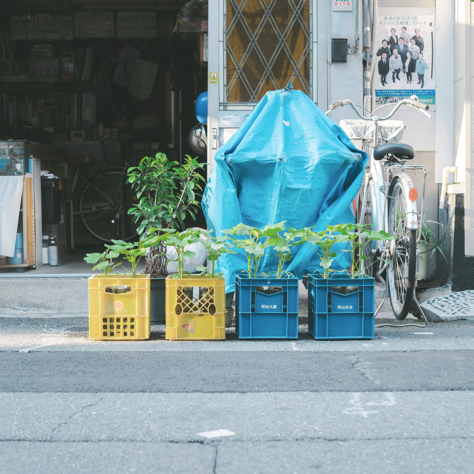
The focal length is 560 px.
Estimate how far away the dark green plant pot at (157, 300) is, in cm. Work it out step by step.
Edge pixels: (157, 277), (157, 323)
Real size ≈ 38.8 cm
Size in the image = 323 − 277 = 46 px
Distance = focal length × real size ÷ size in the image = 560 × 38.8 ÷ 46 = 472.3 cm
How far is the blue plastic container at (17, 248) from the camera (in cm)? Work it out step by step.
Edge pixels: (17, 232), (17, 263)
Real size ≈ 37.0 cm
Size in the image = 263 − 232 = 31 px
Distance = focal length × real size ÷ size in the image = 560 × 37.0 ÷ 31 = 668.4 cm
